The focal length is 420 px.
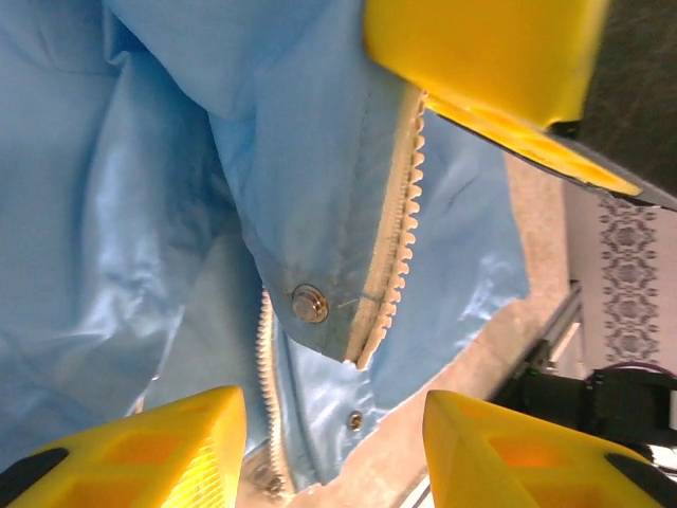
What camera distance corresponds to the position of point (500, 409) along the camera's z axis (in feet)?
0.250

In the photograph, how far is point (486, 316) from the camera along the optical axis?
321 mm

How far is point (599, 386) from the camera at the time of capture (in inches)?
15.99

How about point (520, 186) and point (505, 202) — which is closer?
point (505, 202)

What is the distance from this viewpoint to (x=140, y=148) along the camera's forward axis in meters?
0.146

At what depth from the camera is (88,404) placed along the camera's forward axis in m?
0.135

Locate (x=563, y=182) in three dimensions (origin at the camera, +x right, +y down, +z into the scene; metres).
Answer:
(0.378, -0.122, 0.674)

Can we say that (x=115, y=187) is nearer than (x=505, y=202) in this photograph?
Yes

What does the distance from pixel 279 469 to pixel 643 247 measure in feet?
2.195

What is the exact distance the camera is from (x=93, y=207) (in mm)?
135

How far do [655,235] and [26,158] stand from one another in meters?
0.759

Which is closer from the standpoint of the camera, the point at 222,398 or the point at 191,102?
the point at 222,398

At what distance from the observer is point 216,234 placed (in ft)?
0.588

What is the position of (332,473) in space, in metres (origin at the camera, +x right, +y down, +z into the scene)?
(0.001, 0.116, 0.223)

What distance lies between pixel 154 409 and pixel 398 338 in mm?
203

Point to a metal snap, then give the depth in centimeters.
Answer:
[309,303], 9.9 centimeters

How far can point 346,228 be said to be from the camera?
89 mm

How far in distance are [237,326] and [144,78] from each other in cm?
10.6
